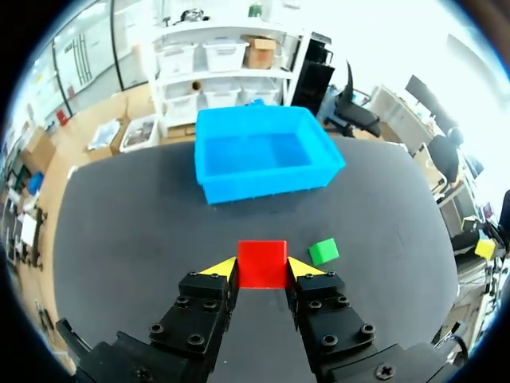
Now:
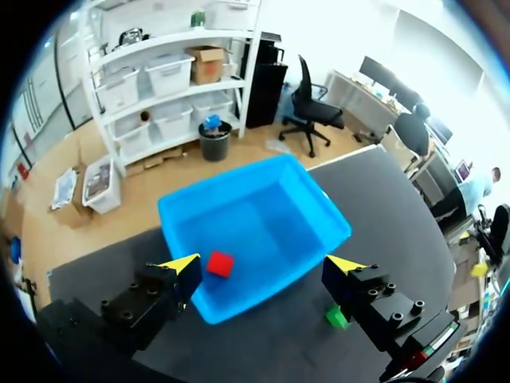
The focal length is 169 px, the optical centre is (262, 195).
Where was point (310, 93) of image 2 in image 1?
[351, 96]
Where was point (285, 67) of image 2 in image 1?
[332, 69]
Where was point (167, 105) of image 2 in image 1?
[218, 82]
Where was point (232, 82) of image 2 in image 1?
[281, 72]
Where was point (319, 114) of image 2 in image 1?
[357, 117]
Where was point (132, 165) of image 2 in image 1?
[175, 128]
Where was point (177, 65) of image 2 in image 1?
[232, 47]
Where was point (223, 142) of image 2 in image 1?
hidden
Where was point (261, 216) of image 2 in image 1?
[275, 150]
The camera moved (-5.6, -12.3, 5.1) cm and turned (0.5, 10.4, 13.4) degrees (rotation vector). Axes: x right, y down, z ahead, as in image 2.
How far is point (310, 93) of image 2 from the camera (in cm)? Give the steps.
Same point in image 1: (351, 96)
Lens distortion: too large to triangulate
Estimated depth ≈ 112.1 cm
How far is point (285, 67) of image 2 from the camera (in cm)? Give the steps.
Same point in image 1: (332, 69)
Lens distortion: too large to triangulate
Estimated depth ≈ 115.2 cm
